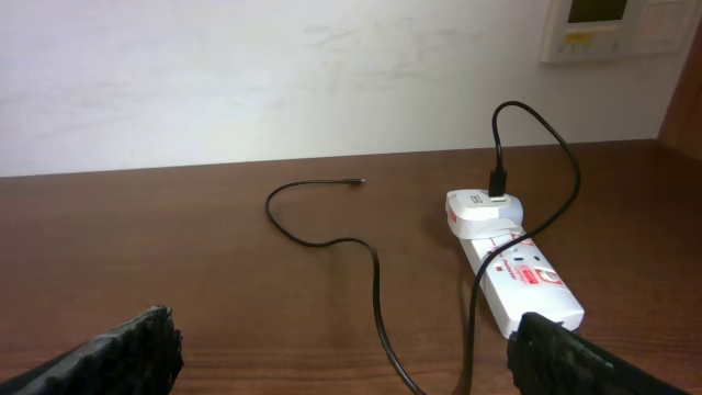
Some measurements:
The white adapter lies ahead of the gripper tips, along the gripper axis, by 17.1 cm.
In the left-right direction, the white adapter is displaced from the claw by 14.7 cm to the right.
